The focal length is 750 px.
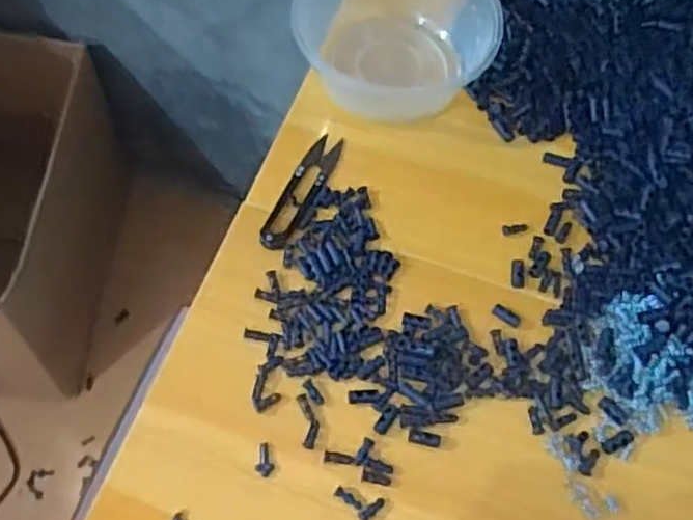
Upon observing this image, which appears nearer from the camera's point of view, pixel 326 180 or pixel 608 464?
pixel 608 464

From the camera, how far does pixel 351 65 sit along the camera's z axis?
1.845ft

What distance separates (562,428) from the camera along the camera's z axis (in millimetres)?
442

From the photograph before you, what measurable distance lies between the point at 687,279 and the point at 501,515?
189 mm

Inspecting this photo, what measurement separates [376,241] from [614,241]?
0.155 meters

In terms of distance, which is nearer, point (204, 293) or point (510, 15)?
point (204, 293)

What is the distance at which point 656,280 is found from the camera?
47.7cm

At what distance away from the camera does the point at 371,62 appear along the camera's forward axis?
1.858 feet

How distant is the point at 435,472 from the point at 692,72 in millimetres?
329

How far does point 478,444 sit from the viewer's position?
435 millimetres

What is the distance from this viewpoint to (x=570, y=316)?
47.6 centimetres

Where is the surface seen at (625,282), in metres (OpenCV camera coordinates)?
(0.175, 0.014, 0.481)

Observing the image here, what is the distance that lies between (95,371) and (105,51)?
16.33 inches

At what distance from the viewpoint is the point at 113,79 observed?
964 millimetres

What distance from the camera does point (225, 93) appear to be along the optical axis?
0.909 meters

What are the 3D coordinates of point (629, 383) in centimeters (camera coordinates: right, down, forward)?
(16.6, 7.3, 45.0)

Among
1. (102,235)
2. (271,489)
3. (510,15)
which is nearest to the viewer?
(271,489)

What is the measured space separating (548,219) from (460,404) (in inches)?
5.81

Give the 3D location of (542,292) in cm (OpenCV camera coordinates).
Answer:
(12.4, 2.0, 48.4)

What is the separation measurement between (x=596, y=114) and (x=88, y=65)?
23.35 inches

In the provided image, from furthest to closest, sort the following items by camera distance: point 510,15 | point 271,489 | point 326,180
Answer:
point 510,15 → point 326,180 → point 271,489

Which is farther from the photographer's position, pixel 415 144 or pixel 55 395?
pixel 55 395

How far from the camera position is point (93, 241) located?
952mm
